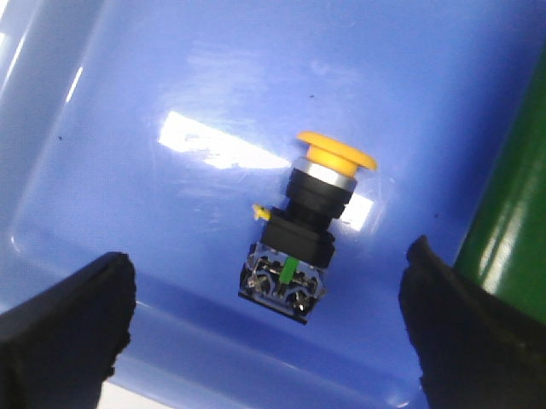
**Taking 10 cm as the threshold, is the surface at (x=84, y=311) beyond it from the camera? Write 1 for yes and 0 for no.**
0

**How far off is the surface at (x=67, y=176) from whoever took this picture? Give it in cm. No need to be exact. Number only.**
21

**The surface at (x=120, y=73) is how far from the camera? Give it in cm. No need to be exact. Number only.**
21

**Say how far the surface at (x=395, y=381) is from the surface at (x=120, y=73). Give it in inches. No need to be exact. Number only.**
8

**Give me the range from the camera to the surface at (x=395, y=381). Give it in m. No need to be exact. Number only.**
0.21

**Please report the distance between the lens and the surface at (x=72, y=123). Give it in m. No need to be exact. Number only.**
0.21

